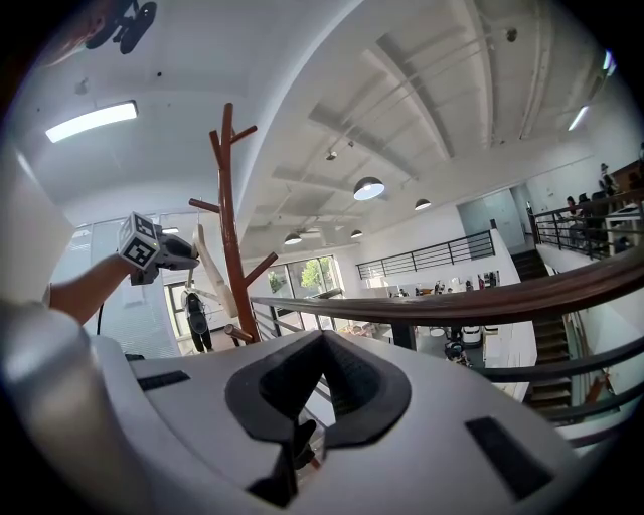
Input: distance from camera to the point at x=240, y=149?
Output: 1.814 m
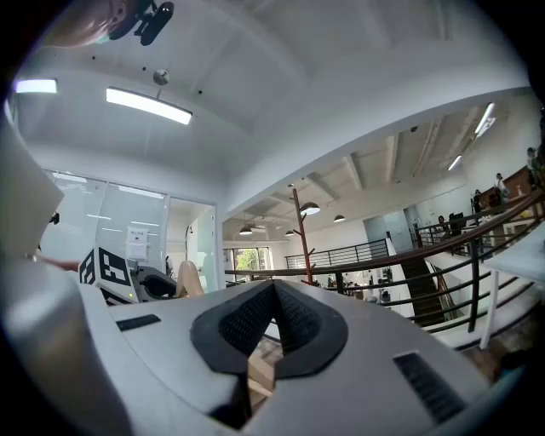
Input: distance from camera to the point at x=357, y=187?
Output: 5.558 m
